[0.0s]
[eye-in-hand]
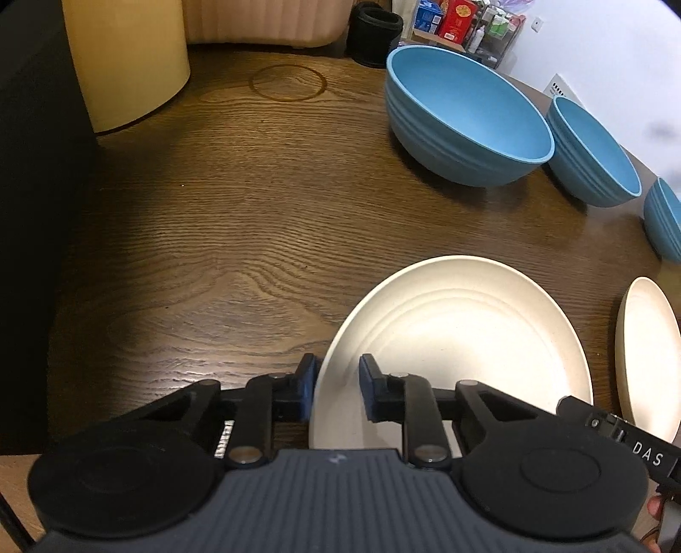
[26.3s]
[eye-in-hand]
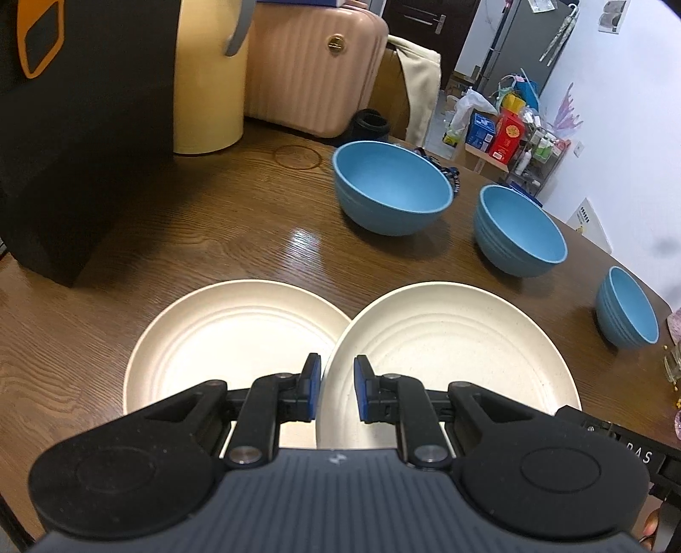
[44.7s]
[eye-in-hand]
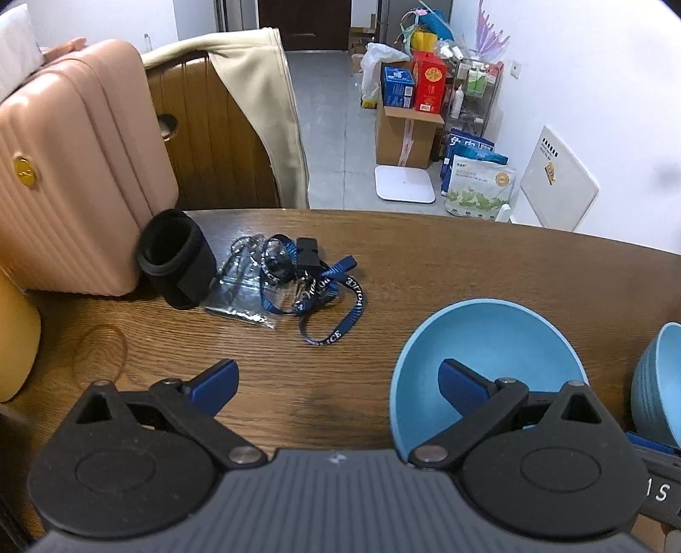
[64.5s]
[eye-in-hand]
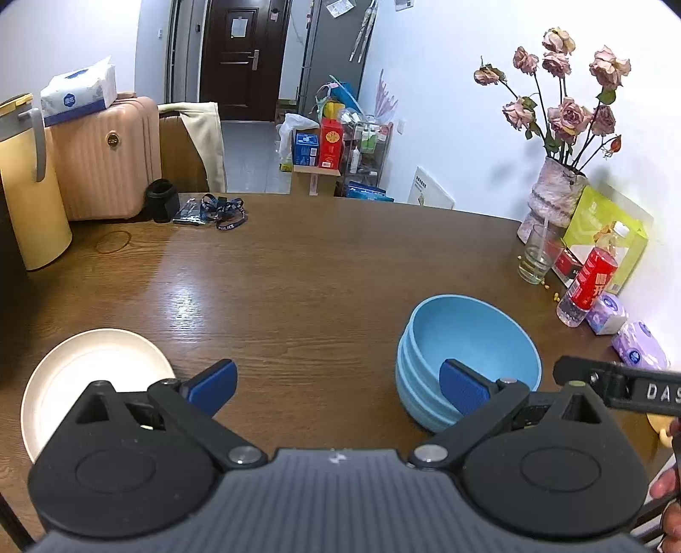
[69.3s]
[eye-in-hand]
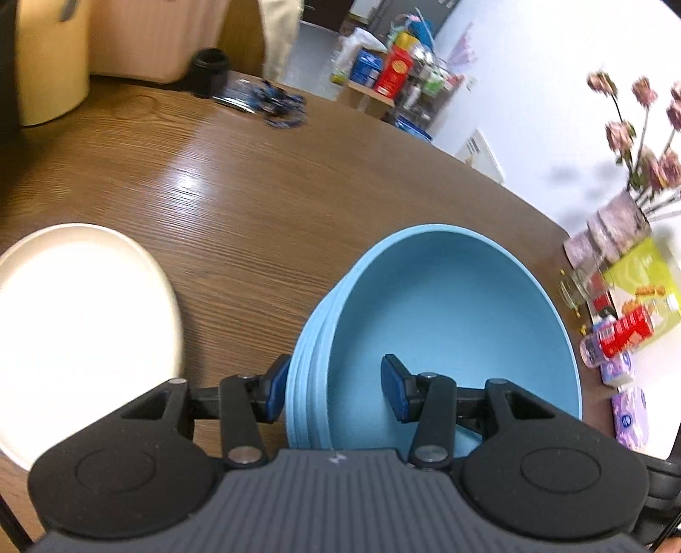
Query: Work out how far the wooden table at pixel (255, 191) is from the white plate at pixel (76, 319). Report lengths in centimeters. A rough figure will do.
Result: 23
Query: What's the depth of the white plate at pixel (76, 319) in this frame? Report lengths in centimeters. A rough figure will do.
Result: 19
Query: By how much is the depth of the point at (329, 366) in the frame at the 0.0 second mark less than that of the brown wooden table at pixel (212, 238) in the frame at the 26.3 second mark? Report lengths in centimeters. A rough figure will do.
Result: 19
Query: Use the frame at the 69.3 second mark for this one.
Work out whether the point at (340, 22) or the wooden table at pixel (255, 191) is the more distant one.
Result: point at (340, 22)
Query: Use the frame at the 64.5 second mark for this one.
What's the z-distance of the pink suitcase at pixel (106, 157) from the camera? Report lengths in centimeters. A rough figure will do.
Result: 43
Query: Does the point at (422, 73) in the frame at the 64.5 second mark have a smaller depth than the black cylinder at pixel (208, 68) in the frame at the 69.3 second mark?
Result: No
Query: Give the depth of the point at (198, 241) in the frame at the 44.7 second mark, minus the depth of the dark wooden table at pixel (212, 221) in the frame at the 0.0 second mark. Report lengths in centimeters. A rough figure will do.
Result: 5
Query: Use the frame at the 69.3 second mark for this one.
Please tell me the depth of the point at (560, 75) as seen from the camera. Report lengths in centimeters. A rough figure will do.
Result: 81
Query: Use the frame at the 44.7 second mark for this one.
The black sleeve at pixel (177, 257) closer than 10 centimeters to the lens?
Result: No
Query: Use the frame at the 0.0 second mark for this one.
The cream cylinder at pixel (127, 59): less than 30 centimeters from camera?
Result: Yes
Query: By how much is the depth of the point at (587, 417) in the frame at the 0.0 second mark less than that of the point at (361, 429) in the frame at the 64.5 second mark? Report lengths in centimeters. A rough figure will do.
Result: 17
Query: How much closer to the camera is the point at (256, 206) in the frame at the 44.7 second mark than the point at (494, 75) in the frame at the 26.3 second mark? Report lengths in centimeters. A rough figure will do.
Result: 167
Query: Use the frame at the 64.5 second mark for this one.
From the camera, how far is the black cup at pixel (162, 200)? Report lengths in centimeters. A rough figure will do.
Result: 51
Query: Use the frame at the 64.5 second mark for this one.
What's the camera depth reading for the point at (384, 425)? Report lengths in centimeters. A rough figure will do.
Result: 32
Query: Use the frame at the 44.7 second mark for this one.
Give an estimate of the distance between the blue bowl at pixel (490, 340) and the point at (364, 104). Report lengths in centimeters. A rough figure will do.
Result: 242
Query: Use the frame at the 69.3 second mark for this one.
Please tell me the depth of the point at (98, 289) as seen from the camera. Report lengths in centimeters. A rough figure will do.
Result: 21
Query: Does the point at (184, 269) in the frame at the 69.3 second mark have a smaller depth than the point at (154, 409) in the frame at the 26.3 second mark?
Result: No
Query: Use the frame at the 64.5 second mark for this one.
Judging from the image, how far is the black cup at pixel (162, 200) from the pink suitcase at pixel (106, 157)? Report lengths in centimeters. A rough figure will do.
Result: 15
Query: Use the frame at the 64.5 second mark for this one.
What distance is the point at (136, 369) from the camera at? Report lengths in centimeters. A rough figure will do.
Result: 30
